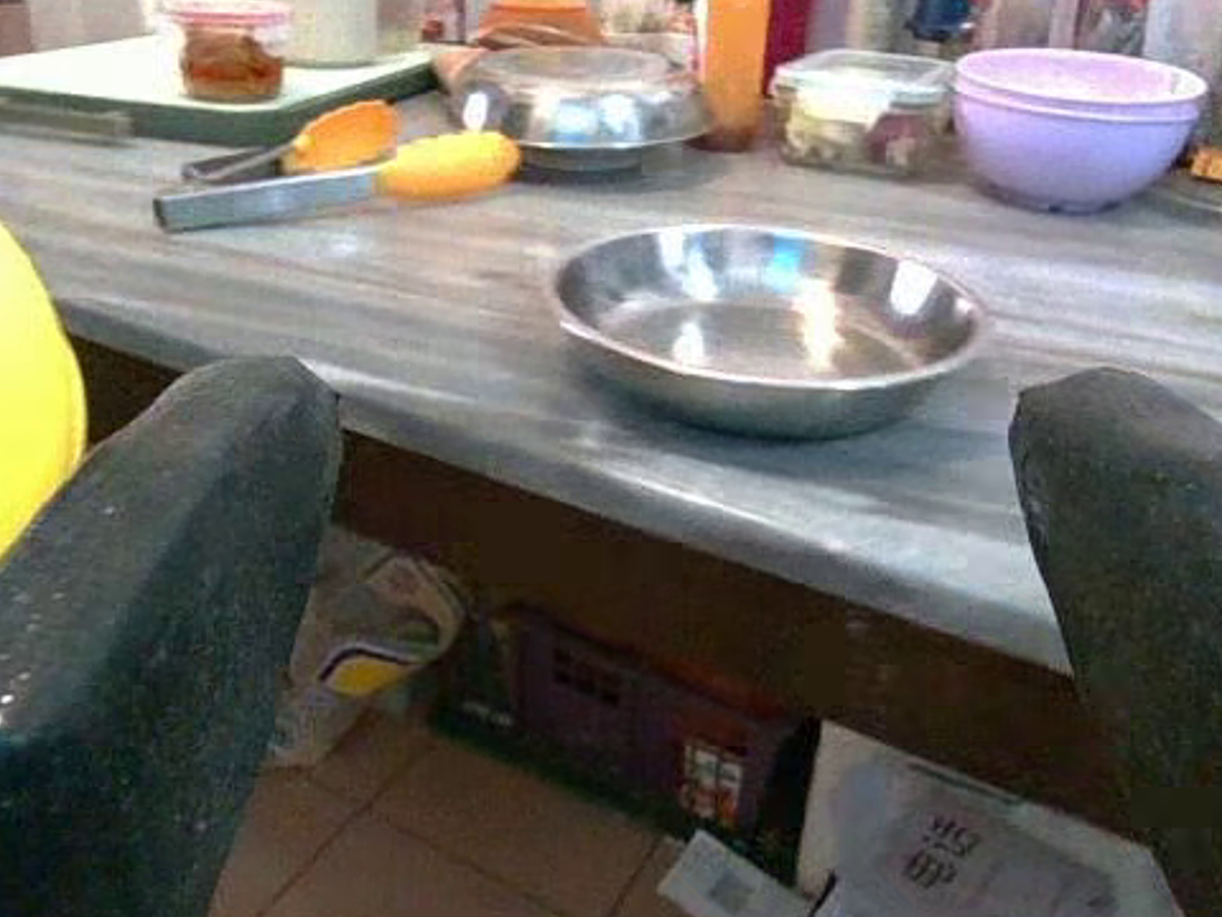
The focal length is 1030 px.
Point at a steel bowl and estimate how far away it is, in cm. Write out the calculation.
Position in the image: (586, 110)
Edges: (454, 108), (706, 108)
Size in the image = 706 − 454 = 252 px
Physical size ≈ 15.7 cm
Distance from the camera = focal length × physical size / size in the image = 1030 × 15.7 / 252 = 64.2 cm
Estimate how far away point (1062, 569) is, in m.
0.091
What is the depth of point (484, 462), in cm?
34.3
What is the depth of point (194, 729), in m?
0.067
